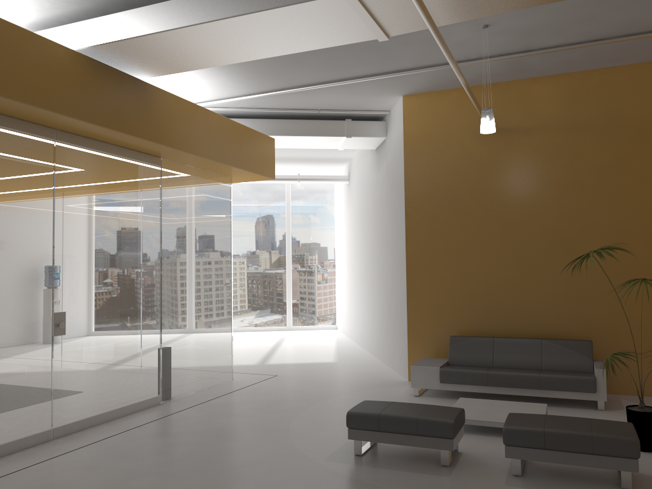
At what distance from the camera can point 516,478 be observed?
15.2ft

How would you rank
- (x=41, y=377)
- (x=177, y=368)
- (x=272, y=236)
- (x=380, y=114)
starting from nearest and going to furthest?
(x=41, y=377)
(x=177, y=368)
(x=380, y=114)
(x=272, y=236)

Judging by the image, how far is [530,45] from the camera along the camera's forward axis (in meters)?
7.04

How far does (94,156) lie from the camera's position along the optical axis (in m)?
6.56

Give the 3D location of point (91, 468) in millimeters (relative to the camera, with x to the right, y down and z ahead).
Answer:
(-2078, 1988, 5002)

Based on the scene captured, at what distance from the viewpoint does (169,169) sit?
777 centimetres

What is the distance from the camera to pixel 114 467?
5042 mm

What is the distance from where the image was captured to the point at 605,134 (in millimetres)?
7818

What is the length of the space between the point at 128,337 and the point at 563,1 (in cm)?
624

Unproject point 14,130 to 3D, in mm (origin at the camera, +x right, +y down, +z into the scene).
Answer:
(-3099, -1130, 5615)

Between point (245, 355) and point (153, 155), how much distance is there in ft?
18.2

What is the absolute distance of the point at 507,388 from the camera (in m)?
7.21

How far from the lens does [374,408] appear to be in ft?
17.5

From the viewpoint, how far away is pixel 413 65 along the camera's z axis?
25.2 feet

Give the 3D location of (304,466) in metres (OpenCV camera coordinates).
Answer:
(-0.19, 1.96, 4.99)

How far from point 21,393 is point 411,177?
602cm

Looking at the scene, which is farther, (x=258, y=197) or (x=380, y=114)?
(x=258, y=197)

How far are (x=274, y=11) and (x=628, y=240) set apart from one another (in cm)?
565

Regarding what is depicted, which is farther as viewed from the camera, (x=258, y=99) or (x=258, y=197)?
(x=258, y=197)

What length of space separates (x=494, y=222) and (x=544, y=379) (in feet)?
7.97

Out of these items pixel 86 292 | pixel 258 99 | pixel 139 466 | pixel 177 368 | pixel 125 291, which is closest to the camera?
pixel 139 466

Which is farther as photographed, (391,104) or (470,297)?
(391,104)

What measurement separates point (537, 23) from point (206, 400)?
6251 millimetres
